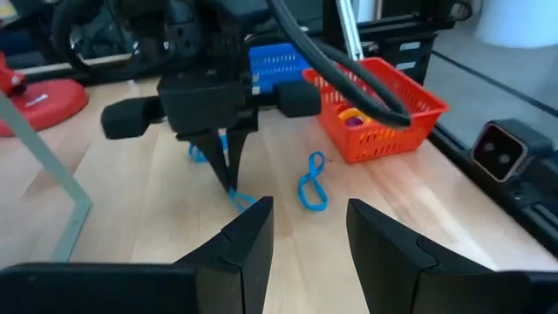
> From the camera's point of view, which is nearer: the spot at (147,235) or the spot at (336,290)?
The spot at (336,290), I think.
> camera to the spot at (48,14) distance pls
Maybe 176.1 centimeters.
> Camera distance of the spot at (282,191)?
I'd estimate 28.9 centimeters.
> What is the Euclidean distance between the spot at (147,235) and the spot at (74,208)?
I'd say 9.9 centimeters.
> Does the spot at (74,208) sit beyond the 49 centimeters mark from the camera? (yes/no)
No.
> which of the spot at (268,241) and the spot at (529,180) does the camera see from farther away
That would be the spot at (529,180).
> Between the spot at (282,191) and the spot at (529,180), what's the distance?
22.0 centimeters
